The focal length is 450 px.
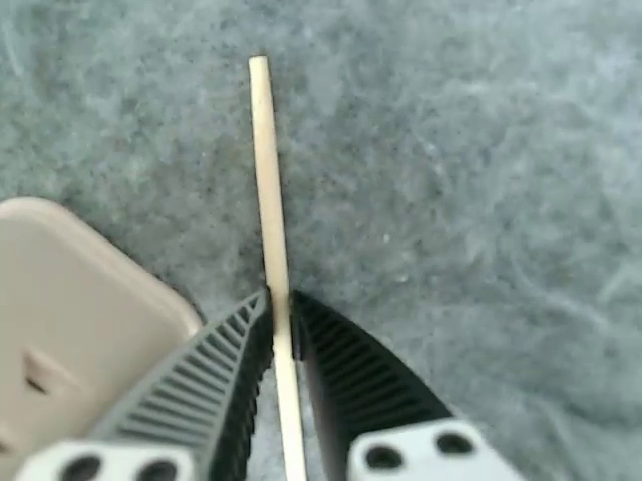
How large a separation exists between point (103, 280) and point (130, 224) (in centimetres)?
1.8

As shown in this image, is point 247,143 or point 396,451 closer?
point 396,451

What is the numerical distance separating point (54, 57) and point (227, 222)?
6.2cm

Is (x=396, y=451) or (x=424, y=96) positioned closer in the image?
(x=396, y=451)

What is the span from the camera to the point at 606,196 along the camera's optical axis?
11.2cm

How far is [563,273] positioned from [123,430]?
10.8cm

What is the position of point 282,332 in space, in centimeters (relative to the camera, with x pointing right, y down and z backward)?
(-1.0, 2.5, -12.6)

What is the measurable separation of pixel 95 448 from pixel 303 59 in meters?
0.093

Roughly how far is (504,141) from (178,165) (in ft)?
0.277

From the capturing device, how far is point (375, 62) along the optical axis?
10.9cm

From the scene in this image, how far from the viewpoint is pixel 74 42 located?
0.385 ft

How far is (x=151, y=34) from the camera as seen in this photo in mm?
115

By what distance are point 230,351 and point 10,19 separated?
0.104 meters

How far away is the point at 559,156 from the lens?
111mm

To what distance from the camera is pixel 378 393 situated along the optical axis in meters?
0.091

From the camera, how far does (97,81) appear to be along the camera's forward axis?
11.9cm

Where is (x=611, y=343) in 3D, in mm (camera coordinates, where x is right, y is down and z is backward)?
(78, 26, -120)

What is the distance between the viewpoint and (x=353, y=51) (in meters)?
0.109

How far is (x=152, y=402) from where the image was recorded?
0.088 metres

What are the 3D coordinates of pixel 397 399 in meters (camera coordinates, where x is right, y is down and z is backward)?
(0.015, 0.030, -0.089)

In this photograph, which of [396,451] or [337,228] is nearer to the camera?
[396,451]
